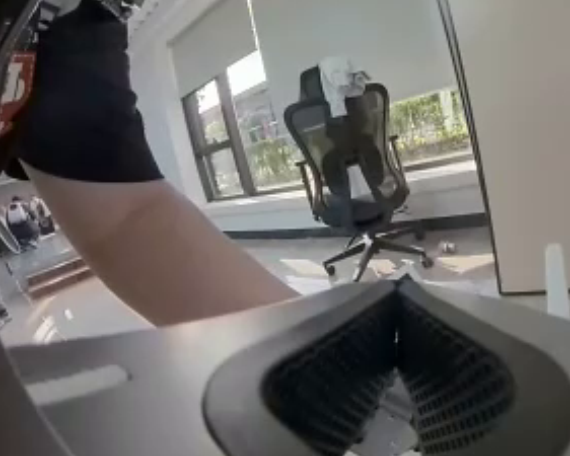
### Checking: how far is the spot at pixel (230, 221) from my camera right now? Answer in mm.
3953 millimetres.

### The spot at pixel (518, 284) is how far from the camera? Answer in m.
1.041 metres.

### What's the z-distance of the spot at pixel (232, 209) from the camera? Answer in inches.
149.8 inches.

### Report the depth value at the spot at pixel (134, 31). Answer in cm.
392.8 centimetres.

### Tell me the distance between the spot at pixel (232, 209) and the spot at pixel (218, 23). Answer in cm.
215.2 centimetres.

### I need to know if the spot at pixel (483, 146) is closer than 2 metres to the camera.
Yes.

